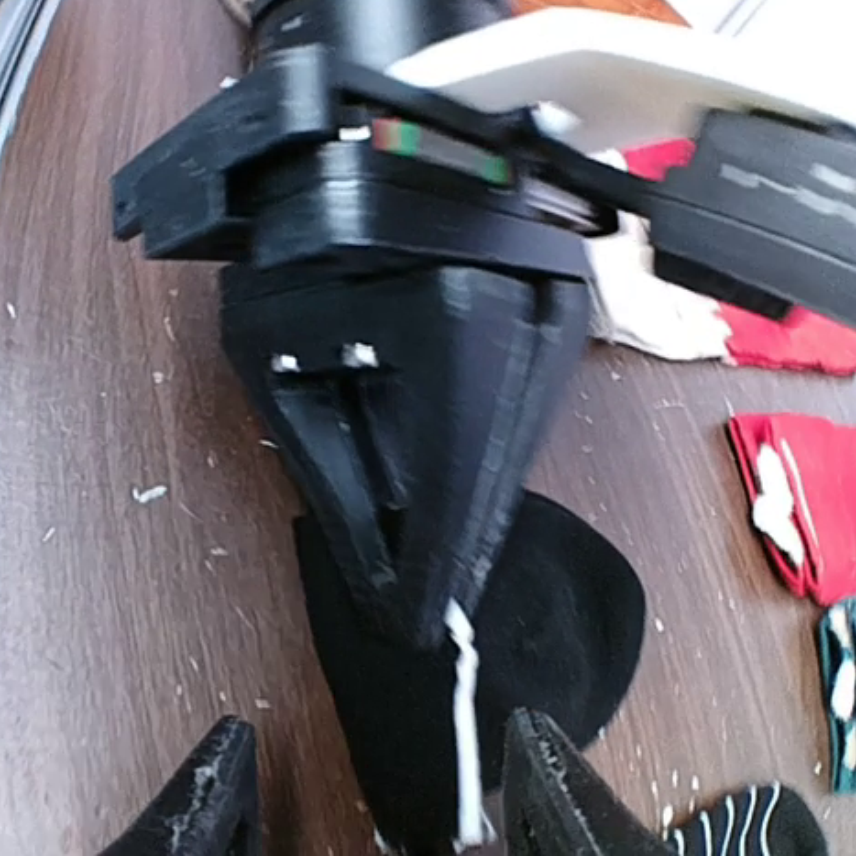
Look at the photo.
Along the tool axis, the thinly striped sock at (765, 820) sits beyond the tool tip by 1.8 cm.
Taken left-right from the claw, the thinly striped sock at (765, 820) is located 12.8 cm right.
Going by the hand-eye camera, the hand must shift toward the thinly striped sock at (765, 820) down.
